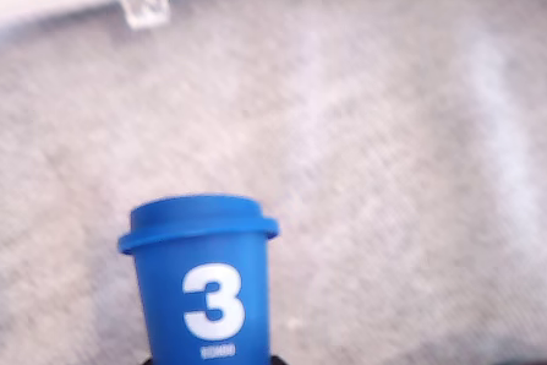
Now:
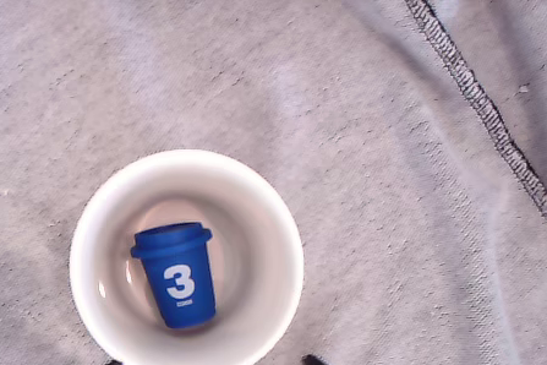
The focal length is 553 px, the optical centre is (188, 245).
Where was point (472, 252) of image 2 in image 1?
out of view
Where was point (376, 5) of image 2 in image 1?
out of view
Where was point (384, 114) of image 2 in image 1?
out of view
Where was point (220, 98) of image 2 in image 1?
out of view
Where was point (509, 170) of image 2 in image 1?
out of view
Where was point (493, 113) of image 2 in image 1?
out of view
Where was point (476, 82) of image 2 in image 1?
out of view
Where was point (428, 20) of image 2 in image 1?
out of view
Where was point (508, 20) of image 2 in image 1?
out of view
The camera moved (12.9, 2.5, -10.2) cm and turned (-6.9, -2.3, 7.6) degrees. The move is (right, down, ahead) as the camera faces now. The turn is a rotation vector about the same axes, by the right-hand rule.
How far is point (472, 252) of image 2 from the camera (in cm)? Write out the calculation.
Same point in image 1: out of view, so can't triangulate
Depth ≈ 28.2 cm
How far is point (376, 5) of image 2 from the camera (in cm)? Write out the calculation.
Same point in image 1: out of view, so can't triangulate
Depth ≈ 28.1 cm
